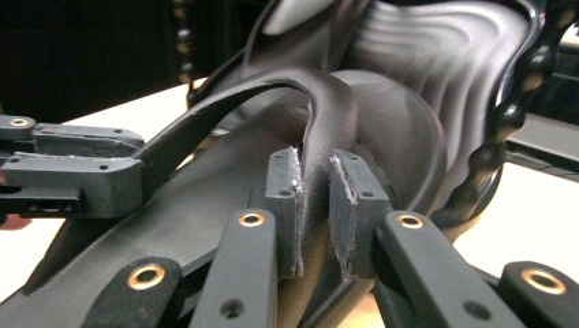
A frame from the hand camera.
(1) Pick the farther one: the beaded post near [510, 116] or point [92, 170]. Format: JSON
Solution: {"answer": "beaded post near [510, 116]"}
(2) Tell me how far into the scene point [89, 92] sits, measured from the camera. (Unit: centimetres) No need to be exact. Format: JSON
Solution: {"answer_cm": 113}
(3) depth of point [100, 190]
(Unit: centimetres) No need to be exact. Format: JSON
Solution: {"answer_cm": 10}
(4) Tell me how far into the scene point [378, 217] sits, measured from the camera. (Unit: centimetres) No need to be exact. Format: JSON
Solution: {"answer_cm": 7}
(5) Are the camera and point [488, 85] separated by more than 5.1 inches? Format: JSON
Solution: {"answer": true}
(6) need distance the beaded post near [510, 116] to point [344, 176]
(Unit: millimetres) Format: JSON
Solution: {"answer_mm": 123}
